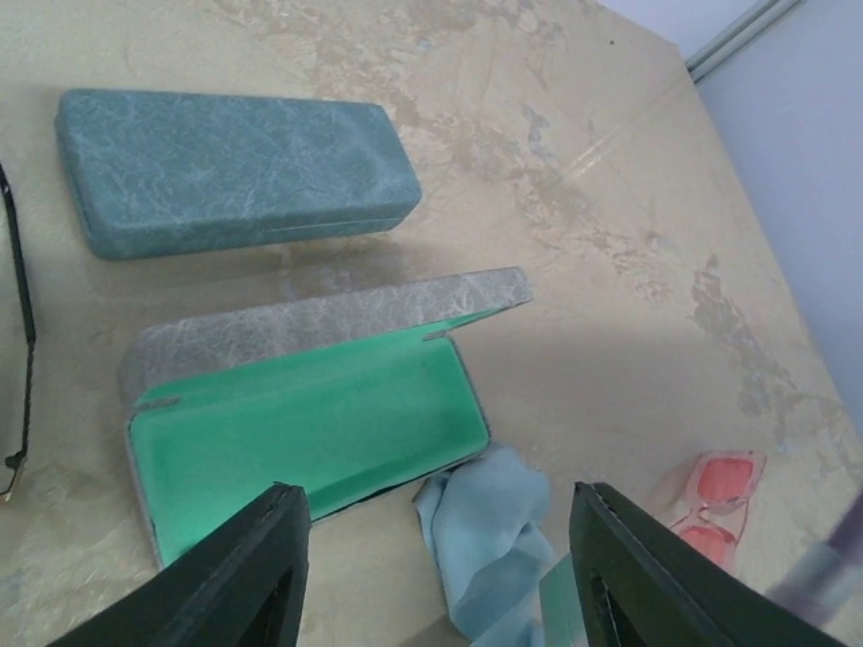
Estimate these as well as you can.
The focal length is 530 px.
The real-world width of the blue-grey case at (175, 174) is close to 0.07 m.
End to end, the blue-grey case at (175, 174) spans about 0.16 m.
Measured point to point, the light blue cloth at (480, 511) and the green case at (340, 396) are 0.09 m apart.
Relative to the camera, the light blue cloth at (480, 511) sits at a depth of 0.25 m.
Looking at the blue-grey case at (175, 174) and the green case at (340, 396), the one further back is the green case.
